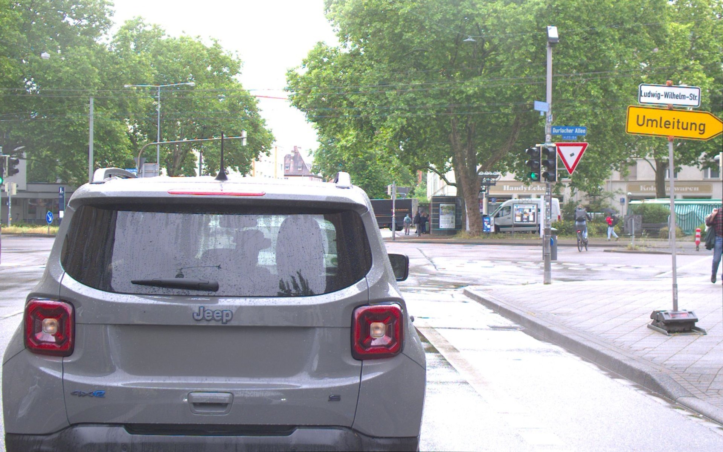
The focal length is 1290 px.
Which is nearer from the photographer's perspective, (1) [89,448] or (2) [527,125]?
(1) [89,448]

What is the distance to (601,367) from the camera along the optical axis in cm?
1354

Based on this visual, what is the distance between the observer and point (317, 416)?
4962 mm

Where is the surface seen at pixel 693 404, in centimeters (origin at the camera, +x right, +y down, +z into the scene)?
(277, 150, 1067)

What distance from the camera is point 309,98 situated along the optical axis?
7547 centimetres

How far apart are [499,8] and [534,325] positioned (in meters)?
52.3

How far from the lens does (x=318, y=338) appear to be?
498 cm

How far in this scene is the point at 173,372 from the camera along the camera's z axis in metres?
4.92

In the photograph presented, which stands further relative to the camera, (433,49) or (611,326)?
(433,49)

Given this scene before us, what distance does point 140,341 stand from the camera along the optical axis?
496cm

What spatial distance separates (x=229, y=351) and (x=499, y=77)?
67040mm

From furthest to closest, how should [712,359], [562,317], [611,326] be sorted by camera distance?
[562,317], [611,326], [712,359]

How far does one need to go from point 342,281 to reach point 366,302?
6.1 inches

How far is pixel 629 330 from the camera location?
53.0ft

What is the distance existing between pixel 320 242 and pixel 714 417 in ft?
19.6

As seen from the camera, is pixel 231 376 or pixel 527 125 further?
pixel 527 125

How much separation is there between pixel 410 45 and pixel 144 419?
6759 cm

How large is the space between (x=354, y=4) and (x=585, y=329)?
61918 mm

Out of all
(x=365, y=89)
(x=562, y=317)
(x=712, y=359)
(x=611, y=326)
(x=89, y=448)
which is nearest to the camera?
(x=89, y=448)

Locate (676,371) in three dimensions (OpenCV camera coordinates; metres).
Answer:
(2.97, 1.40, 12.10)

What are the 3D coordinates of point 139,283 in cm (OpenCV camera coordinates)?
(-84, 23, 491)

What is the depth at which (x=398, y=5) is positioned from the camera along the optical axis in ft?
232

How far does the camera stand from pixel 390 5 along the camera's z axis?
70.1m
